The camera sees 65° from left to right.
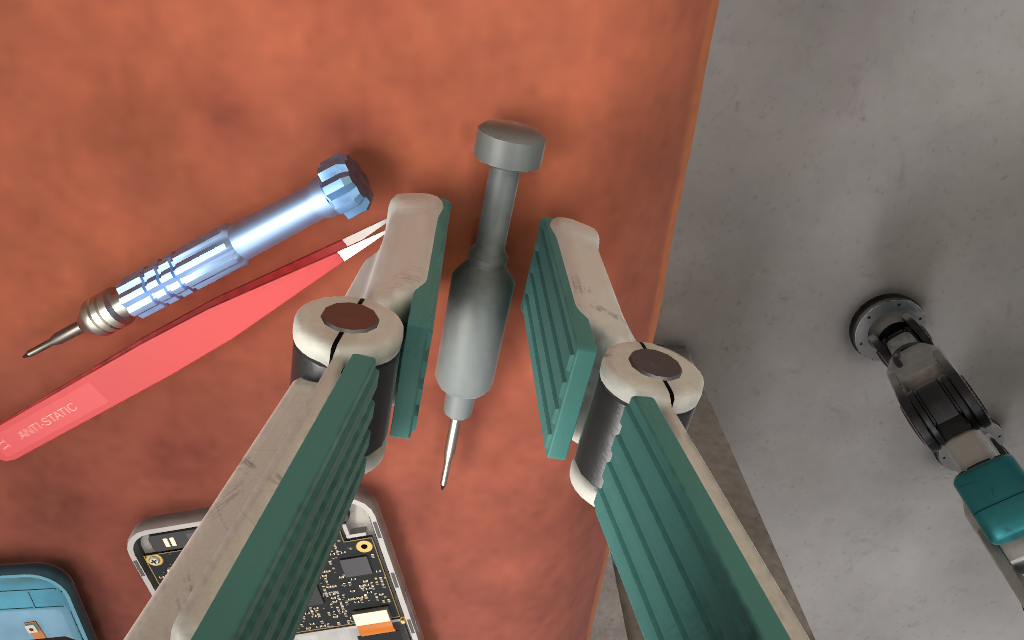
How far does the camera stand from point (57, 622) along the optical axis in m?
0.242

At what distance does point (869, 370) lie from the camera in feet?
3.694

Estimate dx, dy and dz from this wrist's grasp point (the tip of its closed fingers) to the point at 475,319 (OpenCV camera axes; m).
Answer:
(-0.003, 0.006, 0.010)

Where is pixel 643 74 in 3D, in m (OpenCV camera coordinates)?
(0.029, -0.054, 0.176)

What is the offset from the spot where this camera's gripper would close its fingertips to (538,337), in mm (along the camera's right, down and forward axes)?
(11, 10, -8)

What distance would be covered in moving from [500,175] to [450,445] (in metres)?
0.074

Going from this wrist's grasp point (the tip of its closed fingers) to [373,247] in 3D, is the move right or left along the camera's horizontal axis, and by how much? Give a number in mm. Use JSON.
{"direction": "left", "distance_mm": 27}

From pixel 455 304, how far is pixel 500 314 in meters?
0.011

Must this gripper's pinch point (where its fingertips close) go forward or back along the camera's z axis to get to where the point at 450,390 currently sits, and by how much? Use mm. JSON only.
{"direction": "forward", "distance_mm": 20}

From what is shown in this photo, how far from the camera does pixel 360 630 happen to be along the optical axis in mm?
241

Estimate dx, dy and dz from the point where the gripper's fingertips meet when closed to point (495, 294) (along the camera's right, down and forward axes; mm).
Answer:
(1, 1, 8)

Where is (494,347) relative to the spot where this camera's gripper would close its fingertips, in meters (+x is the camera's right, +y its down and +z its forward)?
(0.001, 0.013, 0.016)

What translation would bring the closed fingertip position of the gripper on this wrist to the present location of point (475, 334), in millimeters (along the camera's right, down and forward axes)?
(-3, 10, 12)

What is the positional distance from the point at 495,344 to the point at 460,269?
0.78 inches

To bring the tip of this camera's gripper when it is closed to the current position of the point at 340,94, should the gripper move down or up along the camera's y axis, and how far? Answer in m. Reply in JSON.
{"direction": "up", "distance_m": 0.041}

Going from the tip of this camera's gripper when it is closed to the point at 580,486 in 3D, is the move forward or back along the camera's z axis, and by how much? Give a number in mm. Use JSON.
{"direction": "back", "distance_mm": 35}

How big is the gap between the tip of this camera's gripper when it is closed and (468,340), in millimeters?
18

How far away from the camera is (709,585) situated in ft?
0.314

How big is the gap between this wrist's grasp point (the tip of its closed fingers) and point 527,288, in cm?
1.9

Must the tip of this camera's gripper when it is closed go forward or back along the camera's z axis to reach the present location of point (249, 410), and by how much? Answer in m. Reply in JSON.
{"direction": "forward", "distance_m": 0.037}
